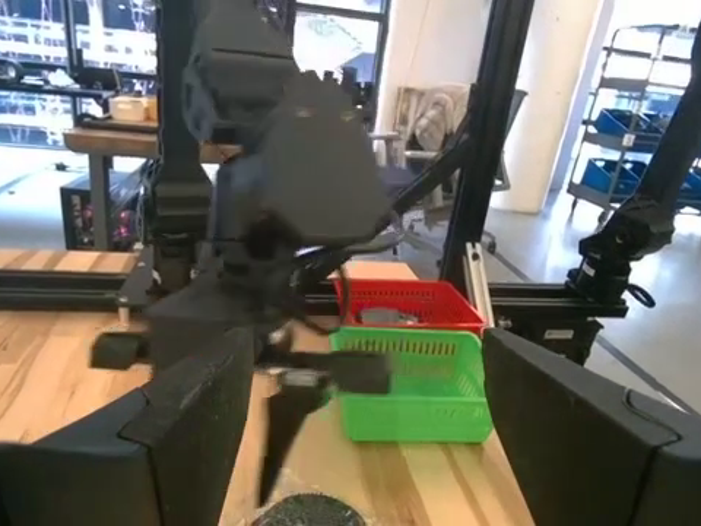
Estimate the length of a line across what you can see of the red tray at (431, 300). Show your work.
Physical size: about 15.0 cm
Edges: (349, 299), (471, 309)
Apparent size = sqrt((471 - 349)^2 + (309 - 299)^2) = 122 px
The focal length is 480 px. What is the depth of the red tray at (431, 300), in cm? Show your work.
Distance from the camera = focal length * physical size / apparent size = 480 * 15.0 / 122 = 59.0 cm
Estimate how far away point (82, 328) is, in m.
0.532
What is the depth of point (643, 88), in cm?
384.1
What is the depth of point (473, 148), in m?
0.561
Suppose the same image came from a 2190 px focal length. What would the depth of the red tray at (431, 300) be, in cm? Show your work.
Distance from the camera = focal length * physical size / apparent size = 2190 * 15.0 / 122 = 269.3 cm
